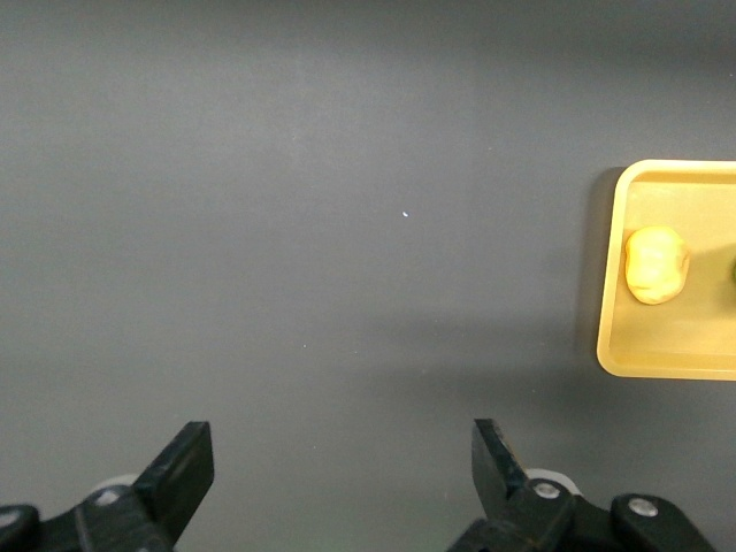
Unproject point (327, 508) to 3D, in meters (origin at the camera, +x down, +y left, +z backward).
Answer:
(0.316, 0.062, -0.615)

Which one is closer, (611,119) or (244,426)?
(611,119)

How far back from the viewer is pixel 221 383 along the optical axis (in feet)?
1.941

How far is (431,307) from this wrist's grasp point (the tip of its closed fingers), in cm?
41.2

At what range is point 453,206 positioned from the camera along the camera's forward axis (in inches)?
21.50

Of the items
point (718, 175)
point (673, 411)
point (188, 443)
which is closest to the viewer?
point (188, 443)

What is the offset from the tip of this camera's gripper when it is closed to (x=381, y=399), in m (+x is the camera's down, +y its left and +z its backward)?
(0.094, -0.023, -0.424)

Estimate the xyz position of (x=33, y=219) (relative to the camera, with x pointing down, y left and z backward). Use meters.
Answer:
(-0.079, 0.432, -0.565)

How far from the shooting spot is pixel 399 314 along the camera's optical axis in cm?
56.9

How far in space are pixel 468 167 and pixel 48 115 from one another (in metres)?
0.519

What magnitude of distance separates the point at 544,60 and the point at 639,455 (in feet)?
1.708

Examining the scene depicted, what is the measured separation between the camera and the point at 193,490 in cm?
13.5

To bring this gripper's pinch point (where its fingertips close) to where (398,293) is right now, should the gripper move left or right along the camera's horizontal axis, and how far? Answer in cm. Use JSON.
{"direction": "right", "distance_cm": 4.4}

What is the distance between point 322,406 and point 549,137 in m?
0.442

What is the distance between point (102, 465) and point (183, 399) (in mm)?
157

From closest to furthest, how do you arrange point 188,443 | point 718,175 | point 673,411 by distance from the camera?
point 188,443 < point 718,175 < point 673,411

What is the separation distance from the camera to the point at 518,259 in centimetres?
55.4

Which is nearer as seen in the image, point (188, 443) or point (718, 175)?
point (188, 443)

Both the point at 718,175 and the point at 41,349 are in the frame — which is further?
the point at 41,349

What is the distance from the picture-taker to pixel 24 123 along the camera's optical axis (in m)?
0.546

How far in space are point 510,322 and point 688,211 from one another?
9.84 inches

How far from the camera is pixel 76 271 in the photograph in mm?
574

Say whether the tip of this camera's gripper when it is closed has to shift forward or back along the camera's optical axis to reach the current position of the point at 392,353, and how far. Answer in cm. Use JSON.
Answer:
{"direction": "forward", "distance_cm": 41.3}

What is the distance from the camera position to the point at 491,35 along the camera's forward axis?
51.4 cm

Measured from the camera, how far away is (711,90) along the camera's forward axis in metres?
0.515

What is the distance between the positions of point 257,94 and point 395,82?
0.166 m

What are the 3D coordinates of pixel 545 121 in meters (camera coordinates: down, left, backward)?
(-0.190, -0.207, -0.527)
